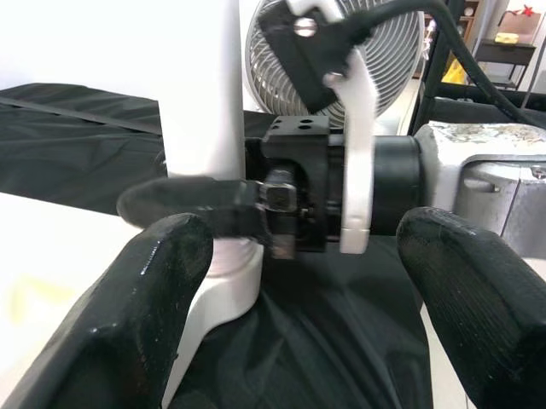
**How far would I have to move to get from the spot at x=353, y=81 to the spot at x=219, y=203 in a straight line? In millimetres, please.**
My estimate is 64 mm.

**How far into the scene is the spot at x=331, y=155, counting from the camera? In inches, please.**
Depth: 5.4 in.

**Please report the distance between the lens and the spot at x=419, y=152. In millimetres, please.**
Roughly 138 mm.

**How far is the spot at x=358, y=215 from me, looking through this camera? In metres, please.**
Around 0.135 m.

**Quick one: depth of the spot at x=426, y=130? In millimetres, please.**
Around 142 mm.

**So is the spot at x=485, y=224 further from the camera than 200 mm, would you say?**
no

